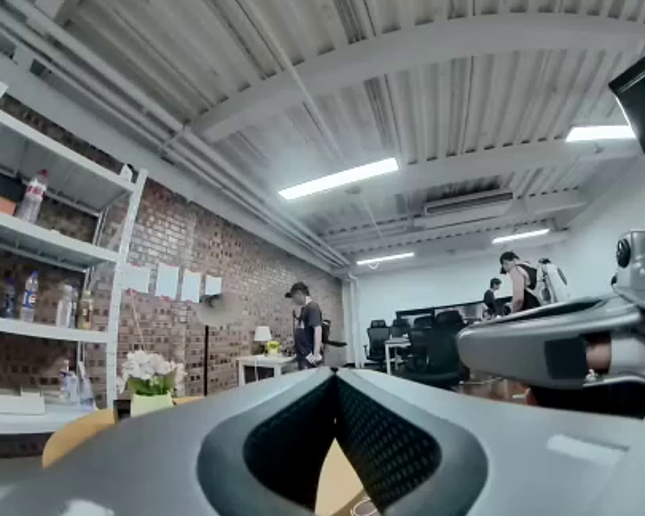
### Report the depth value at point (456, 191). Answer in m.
3.33 m

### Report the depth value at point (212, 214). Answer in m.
2.53 m

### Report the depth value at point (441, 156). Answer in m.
2.58 m

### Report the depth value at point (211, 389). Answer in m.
2.09 m

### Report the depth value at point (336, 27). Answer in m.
1.25 m

